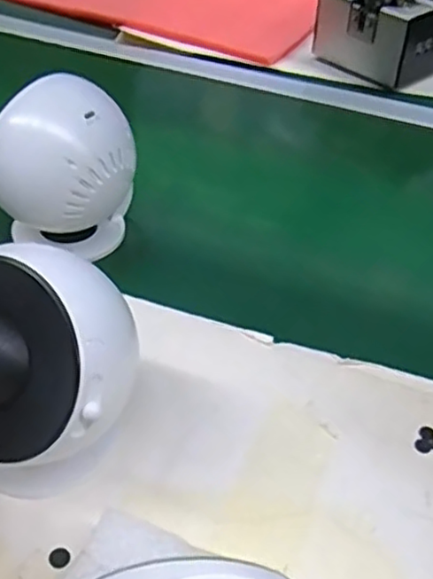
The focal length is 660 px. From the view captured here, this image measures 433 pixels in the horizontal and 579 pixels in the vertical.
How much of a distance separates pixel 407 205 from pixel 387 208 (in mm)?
43

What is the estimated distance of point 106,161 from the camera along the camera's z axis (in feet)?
1.478

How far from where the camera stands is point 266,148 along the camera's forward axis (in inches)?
53.65

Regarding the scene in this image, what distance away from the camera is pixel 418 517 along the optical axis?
0.346 meters

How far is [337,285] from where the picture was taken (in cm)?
153.9

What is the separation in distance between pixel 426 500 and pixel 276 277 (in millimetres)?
1208

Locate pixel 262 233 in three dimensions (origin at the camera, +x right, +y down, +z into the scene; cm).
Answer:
(10.5, -12.6, 150.1)

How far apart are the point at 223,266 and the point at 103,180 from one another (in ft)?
3.591

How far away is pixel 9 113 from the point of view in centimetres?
44.0

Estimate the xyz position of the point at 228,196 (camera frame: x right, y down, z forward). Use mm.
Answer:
(27, -200, 1437)

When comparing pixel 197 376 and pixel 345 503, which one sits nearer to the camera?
pixel 345 503

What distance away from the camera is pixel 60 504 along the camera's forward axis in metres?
0.339

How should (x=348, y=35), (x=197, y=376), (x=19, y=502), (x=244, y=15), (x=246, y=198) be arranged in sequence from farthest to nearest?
1. (x=246, y=198)
2. (x=244, y=15)
3. (x=348, y=35)
4. (x=197, y=376)
5. (x=19, y=502)

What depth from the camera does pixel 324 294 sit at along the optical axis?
1557mm

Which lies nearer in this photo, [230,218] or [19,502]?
[19,502]

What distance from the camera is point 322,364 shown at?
422 millimetres

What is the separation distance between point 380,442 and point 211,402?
103 millimetres

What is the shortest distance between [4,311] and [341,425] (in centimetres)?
20.4

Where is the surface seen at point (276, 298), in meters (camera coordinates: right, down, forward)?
(0.145, 0.022, 1.580)

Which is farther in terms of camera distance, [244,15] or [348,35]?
[244,15]

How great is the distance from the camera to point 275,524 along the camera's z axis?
336 millimetres

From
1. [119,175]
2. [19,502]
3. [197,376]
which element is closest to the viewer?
[19,502]

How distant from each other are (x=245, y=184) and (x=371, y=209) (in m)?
0.286
